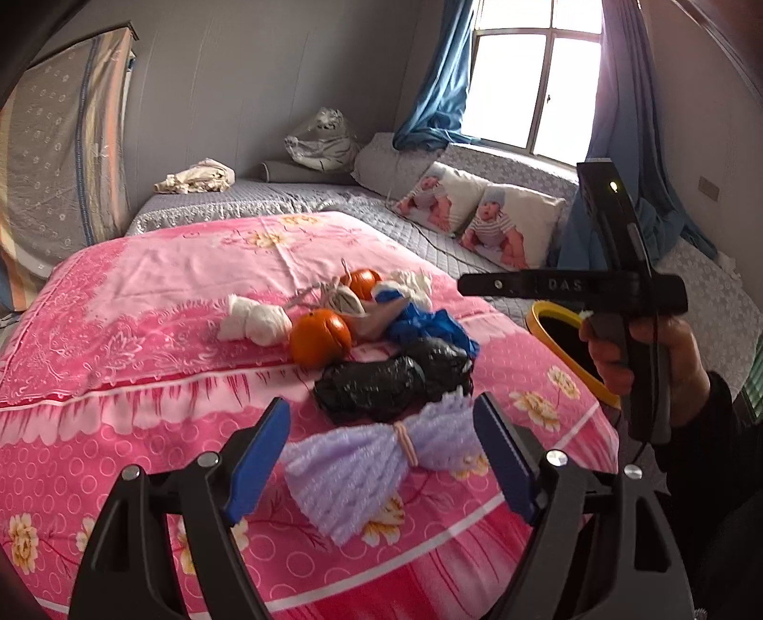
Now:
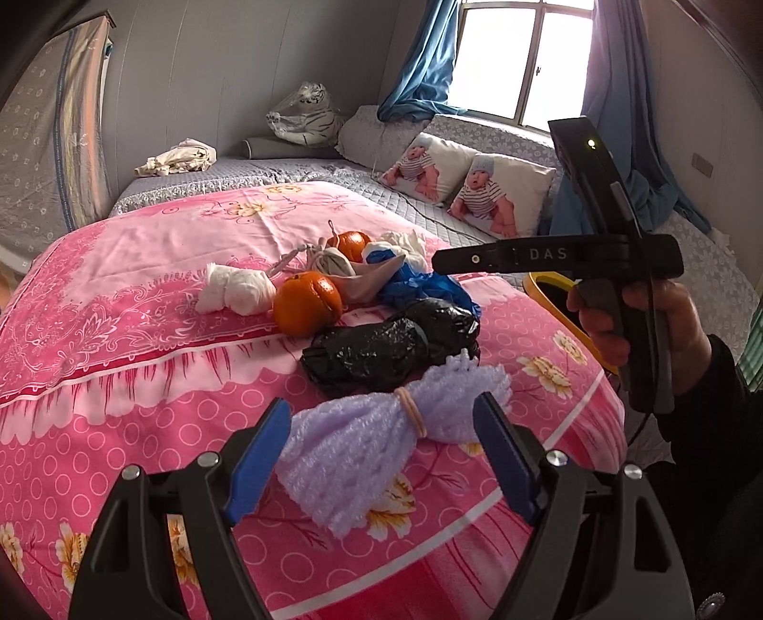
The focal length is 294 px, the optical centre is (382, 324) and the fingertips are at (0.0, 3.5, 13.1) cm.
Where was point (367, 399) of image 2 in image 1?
[369, 431]
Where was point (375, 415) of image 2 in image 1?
[375, 447]
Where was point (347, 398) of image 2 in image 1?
[352, 429]
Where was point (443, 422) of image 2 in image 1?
[433, 456]
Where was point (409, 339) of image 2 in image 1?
[408, 377]
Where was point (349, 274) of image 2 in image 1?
[359, 312]
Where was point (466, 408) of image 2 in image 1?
[454, 446]
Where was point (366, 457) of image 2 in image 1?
[365, 483]
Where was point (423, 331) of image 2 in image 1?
[421, 369]
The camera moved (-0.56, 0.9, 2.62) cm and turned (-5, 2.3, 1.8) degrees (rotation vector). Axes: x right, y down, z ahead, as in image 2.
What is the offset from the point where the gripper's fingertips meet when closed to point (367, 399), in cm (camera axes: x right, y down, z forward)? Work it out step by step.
Same point in image 1: (369, 431)
Lens distortion: small
Corrected for the turn = (369, 431) rotated by (5, -2.3, -1.8) degrees = (361, 404)
Shift in x = 361 − 367 = -6 px, too small to triangulate
Estimated depth ≈ 12.9 cm
Right of the camera = (x − centre x) × depth ÷ focal length = (367 − 382) × 12.9 ÷ 294 = -0.7 cm
Down from the camera = (y − centre y) × depth ÷ focal length = (399 − 324) × 12.9 ÷ 294 = 3.3 cm
From the fingertips = (right, down, depth) − fingertips = (-0.7, 3.3, 12.9) − (0.0, 3.5, 13.1) = (-0.7, -0.2, -0.2) cm
Between the fingers? yes
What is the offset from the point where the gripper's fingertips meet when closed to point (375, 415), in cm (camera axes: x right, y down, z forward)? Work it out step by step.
Same point in image 1: (375, 447)
Lens distortion: small
Corrected for the turn = (375, 447) rotated by (5, -2.3, -1.8) degrees = (367, 418)
Shift in x = 367 − 375 = -8 px, too small to triangulate
Estimated depth ≈ 12.3 cm
Right of the camera = (x − centre x) × depth ÷ focal length = (375 − 382) × 12.3 ÷ 294 = -0.3 cm
Down from the camera = (y − centre y) × depth ÷ focal length = (415 − 324) × 12.3 ÷ 294 = 3.8 cm
From the fingertips = (right, down, depth) − fingertips = (-0.3, 3.8, 12.3) − (0.0, 3.5, 13.1) = (-0.3, 0.3, -0.8) cm
Between the fingers? yes
